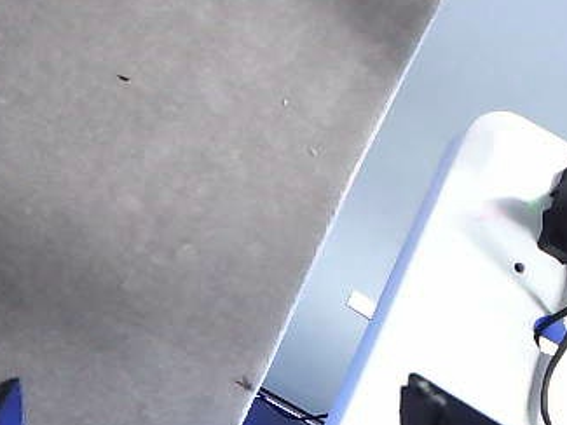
Measured along the approach axis, the fingertips are short of the white stand at column 548, row 398 by 9.1 in.
With respect to the gripper tips, the lateral displacement of the white stand at column 548, row 398 is 6.6 in to the right.
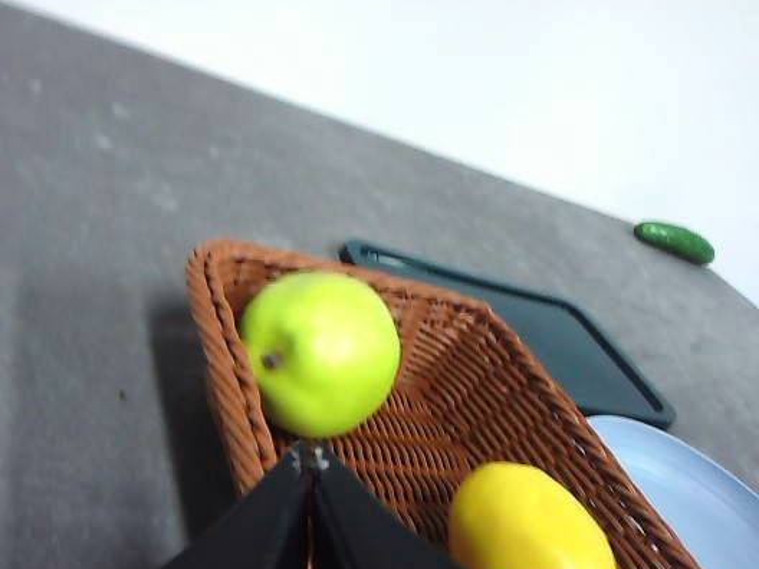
Measured along the approach axis, the fingertips are short of the lemon at column 529, row 528 by 3.3 in.
With respect to the gripper tips, the lateral displacement of the lemon at column 529, row 528 is 3.2 in to the right.
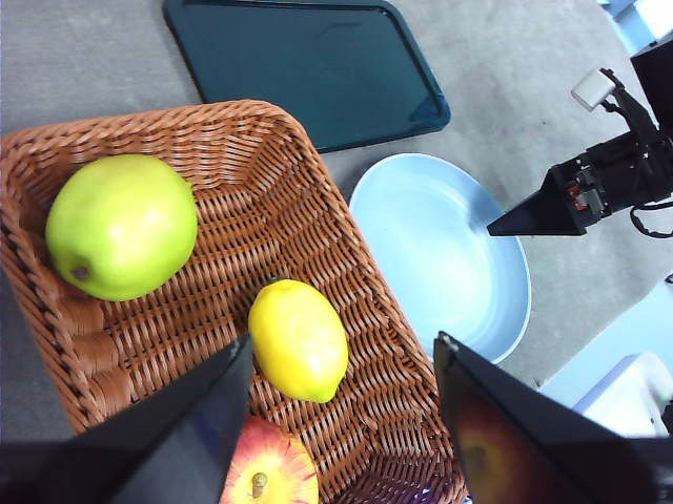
Measured along the approach axis, the fingertips are short of the basket at column 347, row 263 by 7.7 in.
With respect to the gripper tips, the lateral displacement of the lemon at column 300, row 339 is 1.0 in to the left.
